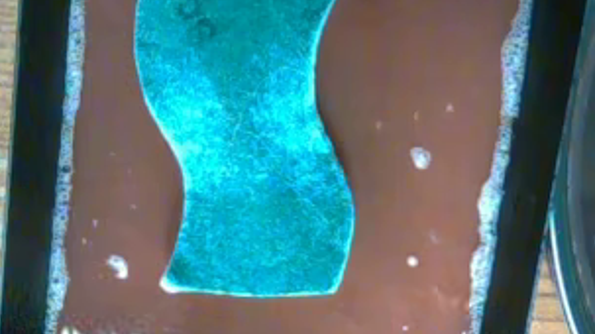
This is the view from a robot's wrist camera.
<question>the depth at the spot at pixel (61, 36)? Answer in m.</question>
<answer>approx. 0.235 m</answer>
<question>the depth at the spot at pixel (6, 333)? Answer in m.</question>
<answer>approx. 0.225 m</answer>
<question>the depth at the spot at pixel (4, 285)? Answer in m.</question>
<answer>approx. 0.222 m</answer>
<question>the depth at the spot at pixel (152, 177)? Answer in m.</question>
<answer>approx. 0.249 m</answer>
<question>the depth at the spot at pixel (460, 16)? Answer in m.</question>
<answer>approx. 0.248 m</answer>
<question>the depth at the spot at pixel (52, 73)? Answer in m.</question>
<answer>approx. 0.231 m</answer>
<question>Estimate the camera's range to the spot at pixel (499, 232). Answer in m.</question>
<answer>approx. 0.257 m</answer>
